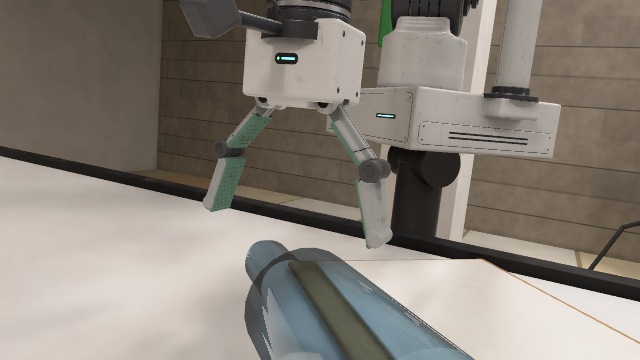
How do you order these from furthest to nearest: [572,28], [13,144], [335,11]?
[13,144]
[572,28]
[335,11]

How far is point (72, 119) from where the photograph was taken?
17.176ft

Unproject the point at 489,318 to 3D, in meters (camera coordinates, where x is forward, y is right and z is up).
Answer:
(0.415, 0.158, -0.129)

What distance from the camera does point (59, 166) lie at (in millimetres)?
1042

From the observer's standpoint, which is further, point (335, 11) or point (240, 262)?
point (240, 262)

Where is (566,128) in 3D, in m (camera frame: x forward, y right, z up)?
(4.031, 2.231, 0.466)

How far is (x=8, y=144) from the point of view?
4.659 meters

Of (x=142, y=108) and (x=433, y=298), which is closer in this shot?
(x=433, y=298)

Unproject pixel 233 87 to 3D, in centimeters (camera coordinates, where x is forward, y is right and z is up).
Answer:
(570.3, -110.7, 118.4)

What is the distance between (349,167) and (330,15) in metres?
4.760

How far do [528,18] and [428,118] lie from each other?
21.9cm

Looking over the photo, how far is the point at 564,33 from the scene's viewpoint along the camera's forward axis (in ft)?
13.031

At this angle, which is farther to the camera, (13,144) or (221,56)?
(221,56)

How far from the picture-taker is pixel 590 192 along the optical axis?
3990 millimetres

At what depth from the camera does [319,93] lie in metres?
0.306

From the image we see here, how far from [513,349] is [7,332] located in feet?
1.294

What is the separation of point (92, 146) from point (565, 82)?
5267 millimetres

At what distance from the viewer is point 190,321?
38.0 cm

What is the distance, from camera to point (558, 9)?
397.7 cm

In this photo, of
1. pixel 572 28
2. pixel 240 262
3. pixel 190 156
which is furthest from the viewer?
pixel 190 156

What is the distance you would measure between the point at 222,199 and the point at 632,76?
4442mm

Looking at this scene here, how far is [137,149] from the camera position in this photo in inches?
241.14

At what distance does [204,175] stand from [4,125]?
7.503ft
